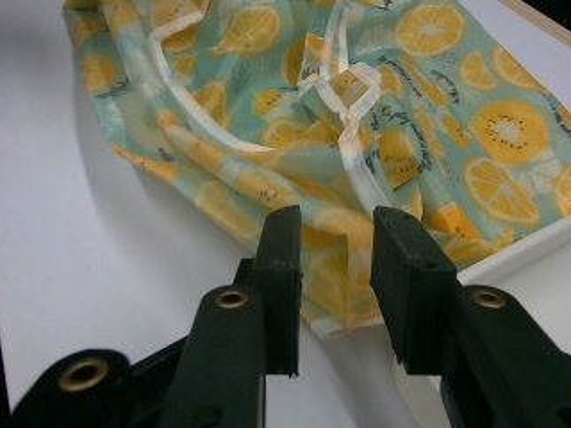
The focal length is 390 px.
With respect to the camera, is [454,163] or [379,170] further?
[454,163]

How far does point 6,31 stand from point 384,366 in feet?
1.089

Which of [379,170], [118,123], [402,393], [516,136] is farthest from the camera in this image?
[516,136]

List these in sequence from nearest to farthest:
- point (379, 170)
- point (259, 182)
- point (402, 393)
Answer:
point (379, 170), point (259, 182), point (402, 393)

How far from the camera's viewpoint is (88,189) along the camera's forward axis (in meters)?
0.209

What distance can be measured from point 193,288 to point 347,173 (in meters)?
0.103

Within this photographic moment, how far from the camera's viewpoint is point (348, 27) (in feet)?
0.848

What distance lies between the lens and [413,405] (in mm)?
153

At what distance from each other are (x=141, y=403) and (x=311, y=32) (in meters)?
0.233

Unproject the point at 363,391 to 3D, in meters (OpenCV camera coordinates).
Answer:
(0.033, 0.074, 0.160)

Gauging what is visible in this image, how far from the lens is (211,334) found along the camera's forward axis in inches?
2.52

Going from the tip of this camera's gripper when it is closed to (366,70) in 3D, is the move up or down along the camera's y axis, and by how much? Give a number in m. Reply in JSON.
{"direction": "up", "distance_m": 0.080}

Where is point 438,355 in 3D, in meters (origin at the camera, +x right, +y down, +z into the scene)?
(0.031, 0.029, 0.078)

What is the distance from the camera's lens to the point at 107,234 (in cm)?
19.4

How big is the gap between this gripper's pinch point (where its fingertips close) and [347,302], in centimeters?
2.0

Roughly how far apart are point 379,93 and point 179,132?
0.093m

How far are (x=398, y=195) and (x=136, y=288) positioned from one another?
0.124 meters

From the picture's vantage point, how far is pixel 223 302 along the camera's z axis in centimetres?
7.3

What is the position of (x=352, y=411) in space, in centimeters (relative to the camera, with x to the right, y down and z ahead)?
(2.7, 8.0, 15.5)

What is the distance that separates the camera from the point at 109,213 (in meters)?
0.202

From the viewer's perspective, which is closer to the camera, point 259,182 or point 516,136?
point 259,182

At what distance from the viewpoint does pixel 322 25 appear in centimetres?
24.3

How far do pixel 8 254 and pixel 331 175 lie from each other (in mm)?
157

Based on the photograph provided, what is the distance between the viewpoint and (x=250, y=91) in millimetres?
237

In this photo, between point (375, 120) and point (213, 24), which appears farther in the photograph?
point (213, 24)

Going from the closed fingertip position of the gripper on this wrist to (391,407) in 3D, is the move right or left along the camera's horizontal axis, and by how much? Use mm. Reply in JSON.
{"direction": "right", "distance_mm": 29}

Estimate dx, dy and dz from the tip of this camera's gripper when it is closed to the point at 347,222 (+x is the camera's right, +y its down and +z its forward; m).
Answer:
(0.002, -0.004, -0.007)
